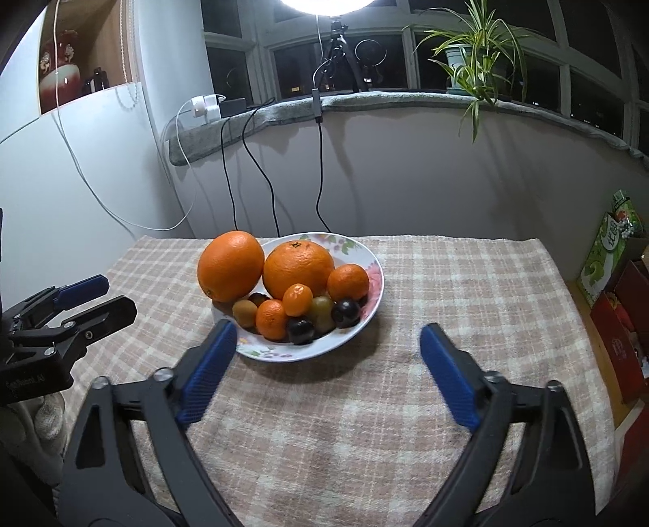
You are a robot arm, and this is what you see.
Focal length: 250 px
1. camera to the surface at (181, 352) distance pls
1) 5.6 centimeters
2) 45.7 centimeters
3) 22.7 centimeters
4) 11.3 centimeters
3
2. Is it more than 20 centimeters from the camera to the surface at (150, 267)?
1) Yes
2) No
1
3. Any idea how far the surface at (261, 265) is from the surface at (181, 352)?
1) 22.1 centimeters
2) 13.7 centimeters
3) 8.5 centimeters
2
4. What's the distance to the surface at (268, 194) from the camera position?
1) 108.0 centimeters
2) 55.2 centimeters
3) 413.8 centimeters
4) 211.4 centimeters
2
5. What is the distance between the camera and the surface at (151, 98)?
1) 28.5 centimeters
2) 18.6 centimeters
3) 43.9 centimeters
3
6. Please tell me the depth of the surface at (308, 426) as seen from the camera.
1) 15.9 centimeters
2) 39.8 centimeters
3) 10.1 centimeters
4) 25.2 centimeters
1
